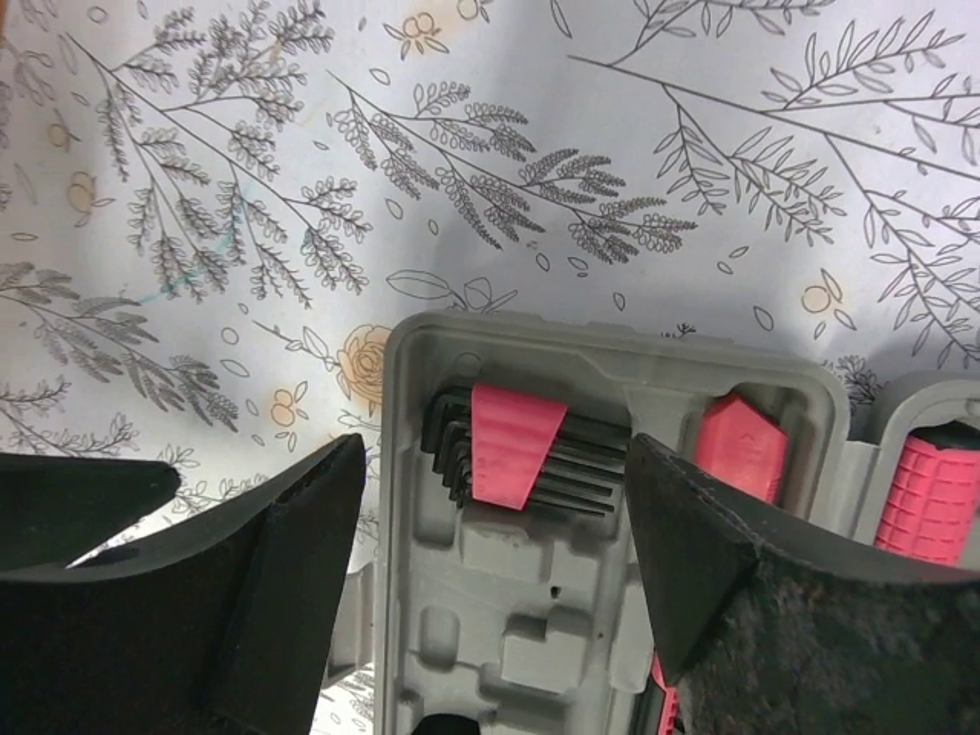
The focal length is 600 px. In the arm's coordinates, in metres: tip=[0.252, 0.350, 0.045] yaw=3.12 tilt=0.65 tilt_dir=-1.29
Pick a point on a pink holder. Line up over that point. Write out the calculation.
Pink holder: pixel (515, 424)
Where the gripper would land: (514, 414)
Error right in the picture ≈ 0.000 m
Error up in the picture ≈ -0.003 m
Picture right, in the arm's axes = (cos(yaw), sin(yaw)) = (cos(3.12), sin(3.12)) = (-1.000, 0.022)
Picture up, in the arm's axes = (-sin(yaw), cos(yaw)) = (-0.022, -1.000)
Move = error right × picture right + error up × picture up = 0.000 × (-1.000, 0.022) + (-0.003) × (-0.022, -1.000) = (0.000, 0.003) m
Goal = tip + move = (0.252, 0.350) + (0.000, 0.003) = (0.252, 0.353) m
Length of the move = √(0.000² + 0.003²) = 0.003 m
Lined up before the move (within 0.02 m)? 0.003 < 0.02, so yes
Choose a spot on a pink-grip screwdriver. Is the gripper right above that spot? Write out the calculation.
Pink-grip screwdriver: pixel (934, 496)
Where the gripper would land: (514, 414)
Error right in the picture ≈ 0.107 m
Error up in the picture ≈ -0.011 m
Picture right, in the arm's axes = (cos(yaw), sin(yaw)) = (cos(3.12), sin(3.12)) = (-1.000, 0.022)
Picture up, in the arm's axes = (-sin(yaw), cos(yaw)) = (-0.022, -1.000)
Move = error right × picture right + error up × picture up = 0.107 × (-1.000, 0.022) + (-0.011) × (-0.022, -1.000) = (-0.107, 0.013) m
Goal = tip + move = (0.252, 0.350) + (-0.107, 0.013) = (0.145, 0.363) m
Length of the move = √((-0.107)² + 0.013²) = 0.108 m
Lined up (within 0.02 m)? 0.108 ≥ 0.02, so no
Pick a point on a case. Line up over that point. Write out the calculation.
Case: pixel (512, 623)
Where the gripper would land: (514, 414)
Error right in the picture ≈ 0.000 m
Error up in the picture ≈ -0.073 m
Picture right, in the arm's axes = (cos(yaw), sin(yaw)) = (cos(3.12), sin(3.12)) = (-1.000, 0.022)
Picture up, in the arm's axes = (-sin(yaw), cos(yaw)) = (-0.022, -1.000)
Move = error right × picture right + error up × picture up = 0.000 × (-1.000, 0.022) + (-0.073) × (-0.022, -1.000) = (0.002, 0.073) m
Goal = tip + move = (0.252, 0.350) + (0.002, 0.073) = (0.254, 0.423) m
Length of the move = √(0.002² + 0.073²) = 0.073 m
Lined up before the move (within 0.02 m)? 0.073 ≥ 0.02, so no
